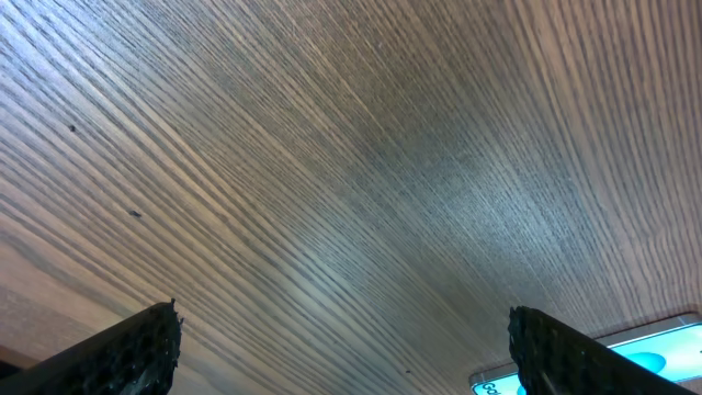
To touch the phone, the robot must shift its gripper 19.5 cm to the right, 10.7 cm down and 8.8 cm forward.
